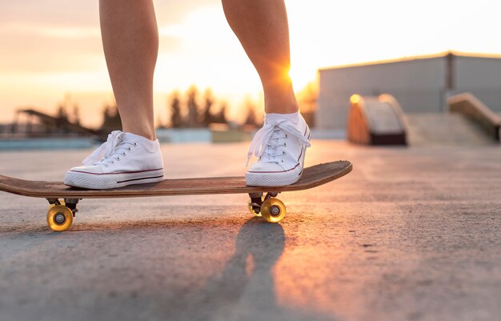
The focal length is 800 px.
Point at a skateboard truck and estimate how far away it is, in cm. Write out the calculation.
Position in the image: (267, 206)
Endpoints: (249, 196), (284, 214)
Span in the image = sqrt((284 - 249)^2 + (214 - 196)^2) = 39 px
Physical span ≈ 9.3 cm
Distance = focal length * physical span / span in the image = 800 * 9.3 / 39 = 190.8 cm
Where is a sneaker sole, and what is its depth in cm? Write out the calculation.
Position in the image: (111, 179)
Endpoints: (64, 181), (162, 177)
Span in the image = sqrt((162 - 64)^2 + (181 - 177)^2) = 98 px
Physical span ≈ 22.9 cm
Distance = focal length * physical span / span in the image = 800 * 22.9 / 98 = 186.9 cm
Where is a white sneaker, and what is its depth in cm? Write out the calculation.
Position in the image: (119, 163)
Endpoints: (64, 178), (161, 153)
Span in the image = sqrt((161 - 64)^2 + (178 - 153)^2) = 100 px
Physical span ≈ 24.3 cm
Distance = focal length * physical span / span in the image = 800 * 24.3 / 100 = 194.4 cm
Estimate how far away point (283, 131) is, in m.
1.937
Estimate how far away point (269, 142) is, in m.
1.935
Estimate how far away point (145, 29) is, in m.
2.008
